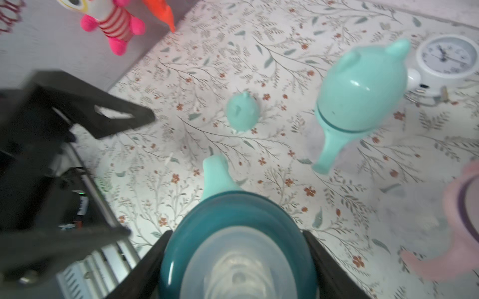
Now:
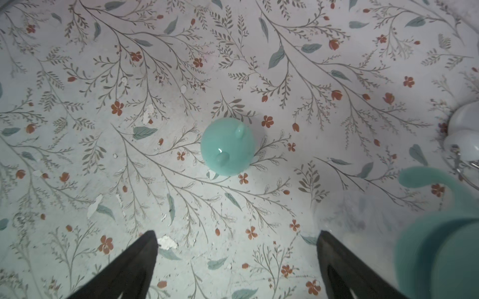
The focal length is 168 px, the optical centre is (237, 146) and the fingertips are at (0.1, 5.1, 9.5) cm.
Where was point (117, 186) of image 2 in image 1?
[181, 146]
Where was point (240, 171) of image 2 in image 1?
[251, 126]
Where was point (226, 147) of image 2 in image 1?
[238, 104]
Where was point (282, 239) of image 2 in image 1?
[283, 163]
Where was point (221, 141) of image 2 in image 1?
[235, 100]
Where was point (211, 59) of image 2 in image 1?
[229, 72]
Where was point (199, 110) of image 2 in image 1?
[224, 99]
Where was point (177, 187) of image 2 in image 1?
[214, 141]
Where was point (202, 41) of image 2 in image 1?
[224, 64]
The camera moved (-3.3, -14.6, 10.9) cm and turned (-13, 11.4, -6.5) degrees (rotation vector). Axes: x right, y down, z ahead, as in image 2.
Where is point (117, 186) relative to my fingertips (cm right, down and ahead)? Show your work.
Match in image 1: (181, 146)
Lens distortion: small
Without the rotation = (181, 146) rotated by (13, -11.4, 6.5) degrees = (141, 96)
Shift in y = 96 − 186 = -90 px
Pixels from centre = 96 − 146 = -50 px
Depth = (focal length × move down − pixels from centre × move ahead) / shift = (168 × (-14.6) − (-50) × 10.9) / (-90) = (-2452.8 − (-545)) / (-90) = -1907.8 / (-90) = 21.2 cm
Right of the camera ≈ -15.2 cm
Down from the camera ≈ 4.8 cm
From the fingertips = (right, down, depth) − fingertips = (-15.2, 4.8, 21.2) − (0.1, 5.1, 9.5) = (-15.3, -0.3, 11.7) cm
Would closing now pinch that exact spot? no
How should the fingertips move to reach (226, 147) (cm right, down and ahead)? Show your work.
Match in image 1: (238, 104)
Lens distortion: small
Without the rotation = (238, 104) rotated by (13, -11.4, 6.5) degrees = (210, 58)
Shift in y = 58 − 147 = -89 px
Pixels from centre = 58 − 146 = -88 px
Depth = (focal length × move down − pixels from centre × move ahead) / shift = (168 × (-14.6) − (-88) × 10.9) / (-89) = (-2452.8 − (-959.2)) / (-89) = -1493.6 / (-89) = 16.8 cm
Right of the camera = (x − centre x) × depth / focal length = (226 − 237) × 16.8 / 168 = -1.1 cm
Down from the camera = (y − centre y) × depth / focal length = (147 − 146) × 16.8 / 168 = 0.1 cm
From the fingertips = (right, down, depth) − fingertips = (-1.1, 0.1, 16.8) − (0.1, 5.1, 9.5) = (-1.2, -5.0, 7.3) cm
Would closing now pinch that exact spot? no
